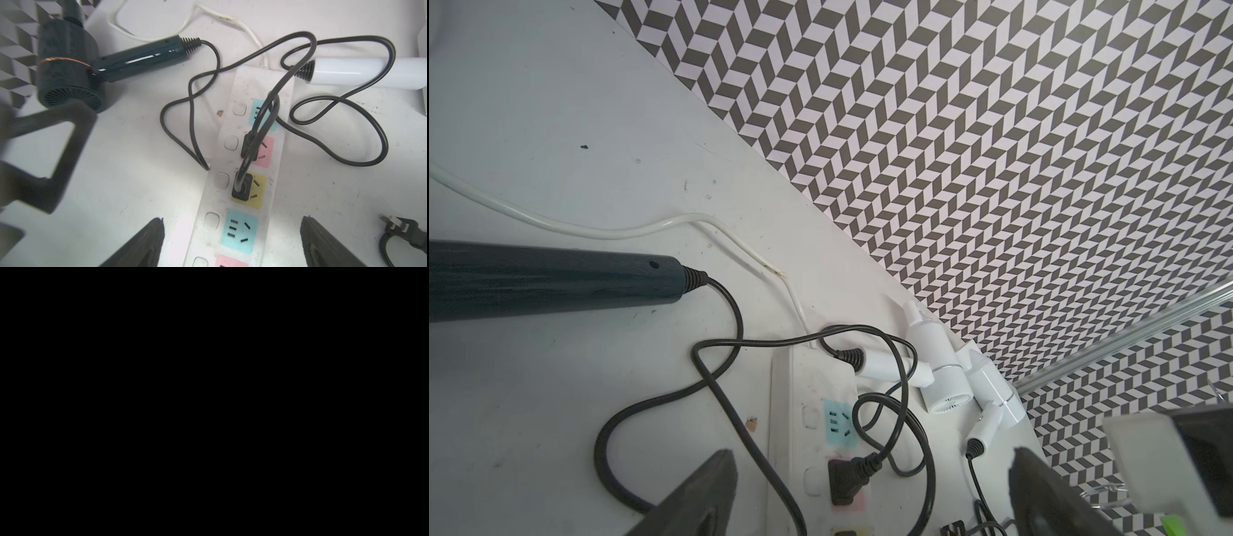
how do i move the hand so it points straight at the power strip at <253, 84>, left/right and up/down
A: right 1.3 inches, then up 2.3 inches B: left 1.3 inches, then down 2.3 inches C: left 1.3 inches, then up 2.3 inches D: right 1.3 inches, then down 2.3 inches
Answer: A
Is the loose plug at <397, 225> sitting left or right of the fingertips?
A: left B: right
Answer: B
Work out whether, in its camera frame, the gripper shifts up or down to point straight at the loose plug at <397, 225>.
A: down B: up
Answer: A
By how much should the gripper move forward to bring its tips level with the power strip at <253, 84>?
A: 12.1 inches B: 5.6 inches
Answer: B
